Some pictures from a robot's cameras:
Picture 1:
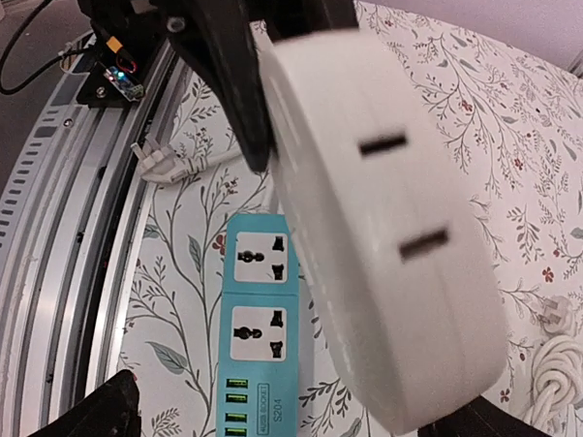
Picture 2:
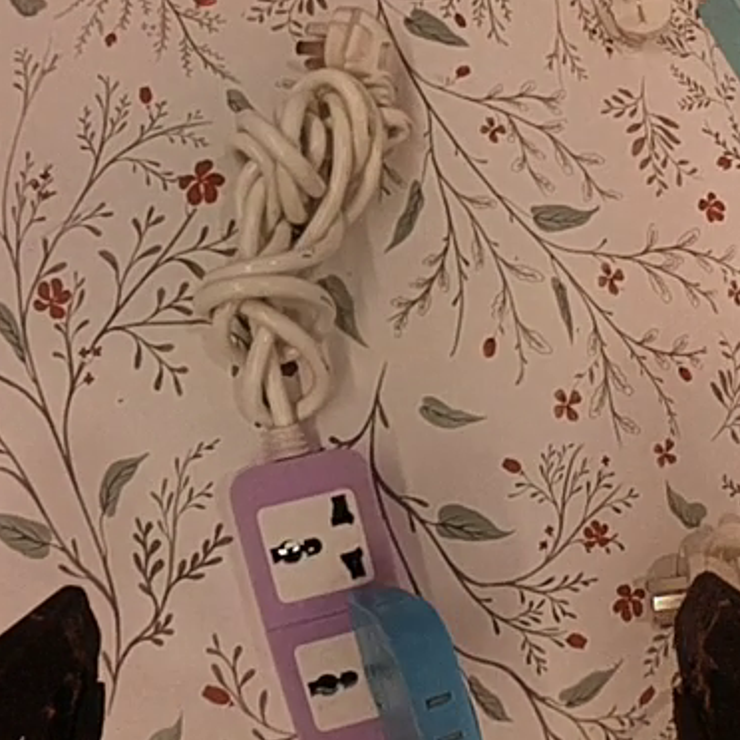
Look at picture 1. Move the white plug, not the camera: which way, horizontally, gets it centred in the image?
Left.
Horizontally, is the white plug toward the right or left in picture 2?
Right.
